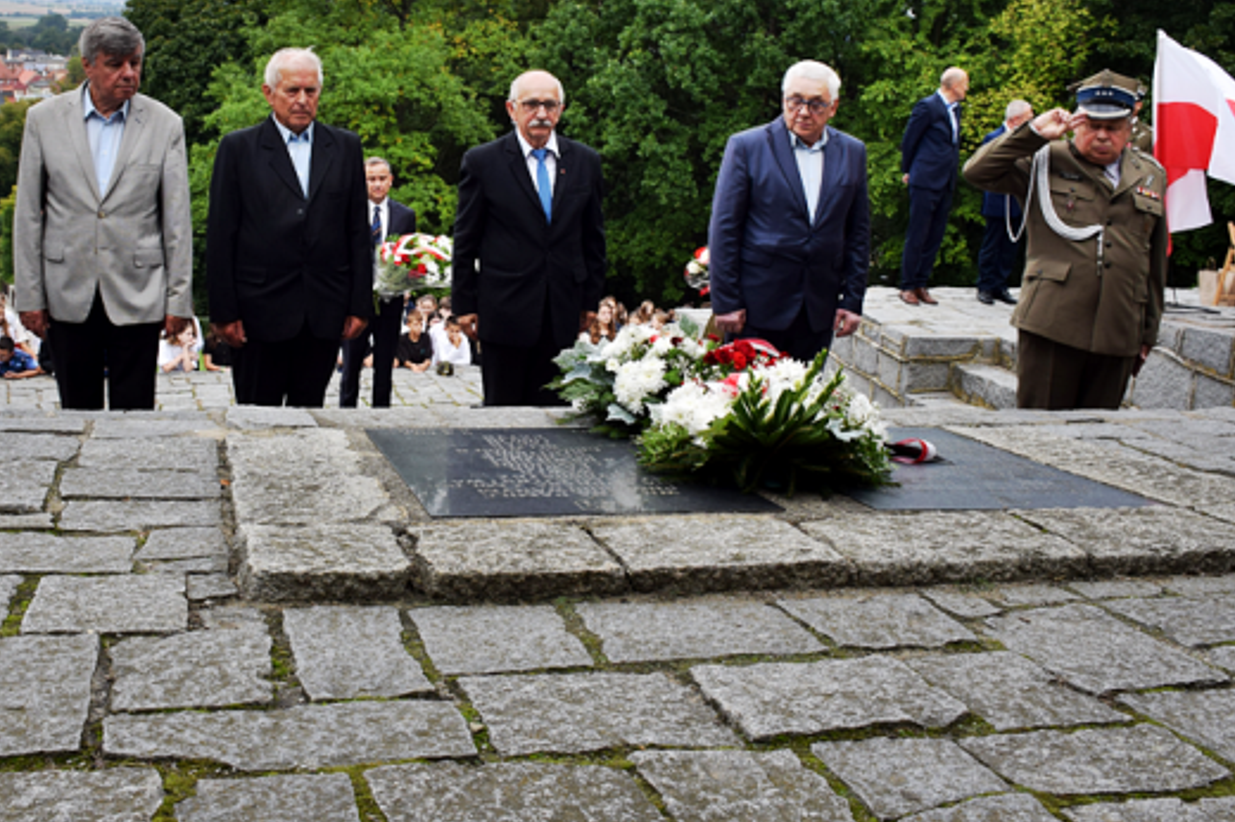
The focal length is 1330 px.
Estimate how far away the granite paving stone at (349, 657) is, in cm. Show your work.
Edges: (283, 611), (432, 689)
Physical span ≈ 38.7 cm
Span in pixels = √((432 − 283)² + (689 − 611)²) = 168 px
Depth = focal length × physical span / span in pixels = 1330 × 38.7 / 168 = 306.4 cm
